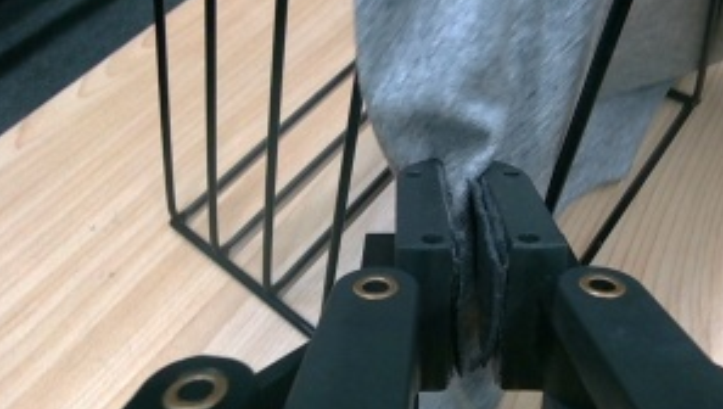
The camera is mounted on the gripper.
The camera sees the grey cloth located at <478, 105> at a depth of 12 centimetres.
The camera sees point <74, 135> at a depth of 29 centimetres.
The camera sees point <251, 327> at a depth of 21 centimetres.
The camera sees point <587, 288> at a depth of 7 centimetres.
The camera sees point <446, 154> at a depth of 13 centimetres.
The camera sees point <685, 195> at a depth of 21 centimetres.
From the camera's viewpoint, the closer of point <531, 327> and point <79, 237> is point <531, 327>.
